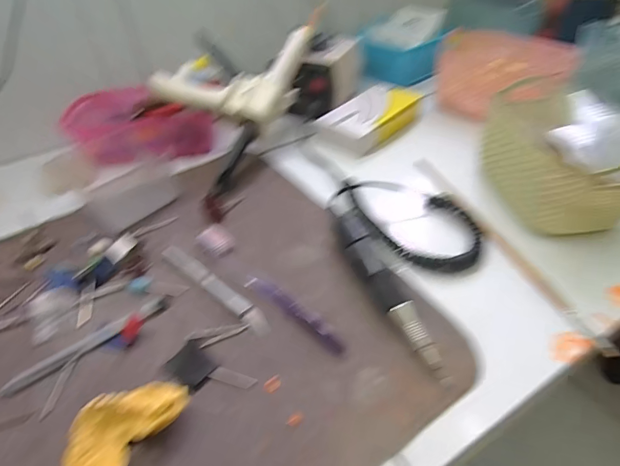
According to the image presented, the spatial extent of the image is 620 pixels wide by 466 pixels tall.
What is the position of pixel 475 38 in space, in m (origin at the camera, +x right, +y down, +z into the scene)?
(0.244, -0.287, 0.554)

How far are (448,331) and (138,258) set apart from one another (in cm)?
28.6

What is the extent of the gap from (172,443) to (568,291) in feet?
1.104

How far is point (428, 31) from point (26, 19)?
0.572 meters

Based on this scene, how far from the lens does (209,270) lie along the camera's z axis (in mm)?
344

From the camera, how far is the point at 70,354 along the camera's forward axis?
29.3 centimetres

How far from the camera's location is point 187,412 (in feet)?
0.852

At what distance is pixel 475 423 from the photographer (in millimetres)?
253

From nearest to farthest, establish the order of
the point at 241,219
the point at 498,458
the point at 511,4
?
the point at 241,219
the point at 511,4
the point at 498,458

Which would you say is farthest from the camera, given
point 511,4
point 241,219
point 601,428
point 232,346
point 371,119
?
point 601,428

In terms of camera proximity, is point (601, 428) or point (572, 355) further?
point (601, 428)

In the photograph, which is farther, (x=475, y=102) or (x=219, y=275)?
(x=475, y=102)

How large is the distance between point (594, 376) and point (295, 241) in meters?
1.077

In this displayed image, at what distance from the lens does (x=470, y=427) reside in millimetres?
252

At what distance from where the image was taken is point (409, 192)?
412mm

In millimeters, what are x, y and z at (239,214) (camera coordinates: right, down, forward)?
(-77, -20, 410)

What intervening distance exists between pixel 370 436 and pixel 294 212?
0.238 meters

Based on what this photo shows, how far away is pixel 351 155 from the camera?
0.488 meters

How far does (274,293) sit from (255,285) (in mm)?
20

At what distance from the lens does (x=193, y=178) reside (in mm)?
452

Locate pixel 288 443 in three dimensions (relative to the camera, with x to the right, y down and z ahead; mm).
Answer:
(-14, 138, 245)

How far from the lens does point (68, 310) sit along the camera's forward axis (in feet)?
1.046

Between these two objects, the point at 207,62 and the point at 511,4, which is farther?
the point at 511,4
